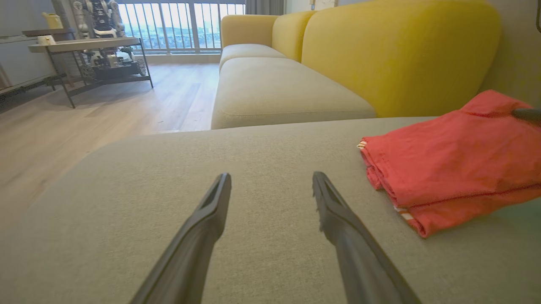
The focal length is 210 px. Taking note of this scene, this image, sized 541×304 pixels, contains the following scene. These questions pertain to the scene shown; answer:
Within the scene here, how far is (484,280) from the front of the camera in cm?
18.5

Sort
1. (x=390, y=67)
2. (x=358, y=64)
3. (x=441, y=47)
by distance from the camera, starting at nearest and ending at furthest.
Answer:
(x=441, y=47) → (x=390, y=67) → (x=358, y=64)

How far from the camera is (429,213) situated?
0.221 metres

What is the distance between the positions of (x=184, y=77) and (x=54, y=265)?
2.694 meters

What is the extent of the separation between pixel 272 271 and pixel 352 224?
0.143m

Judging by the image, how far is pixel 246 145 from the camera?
0.378 m

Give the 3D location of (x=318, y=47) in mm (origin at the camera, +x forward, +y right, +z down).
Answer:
(1255, 295, -699)

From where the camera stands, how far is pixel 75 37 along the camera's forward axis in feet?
7.047

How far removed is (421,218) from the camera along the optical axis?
219 mm

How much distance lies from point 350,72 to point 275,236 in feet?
3.057

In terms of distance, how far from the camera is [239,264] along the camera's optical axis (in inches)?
7.60

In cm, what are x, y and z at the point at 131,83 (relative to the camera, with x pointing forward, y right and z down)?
(219.7, -151.1, -83.9)

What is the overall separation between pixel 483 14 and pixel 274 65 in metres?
0.902

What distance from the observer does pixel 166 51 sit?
11.232ft

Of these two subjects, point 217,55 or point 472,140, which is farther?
point 217,55

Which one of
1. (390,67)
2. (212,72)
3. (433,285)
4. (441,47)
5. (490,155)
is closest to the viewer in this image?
(433,285)

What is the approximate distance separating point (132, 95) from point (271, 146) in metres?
2.040

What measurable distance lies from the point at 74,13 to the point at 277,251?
10.541 ft

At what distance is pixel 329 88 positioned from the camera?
0.821 m

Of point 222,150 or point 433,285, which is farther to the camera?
point 222,150

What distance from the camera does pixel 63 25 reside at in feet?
7.229

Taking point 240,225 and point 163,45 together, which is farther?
point 163,45

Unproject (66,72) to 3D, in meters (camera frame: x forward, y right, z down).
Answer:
(2.149, -2.251, -0.970)
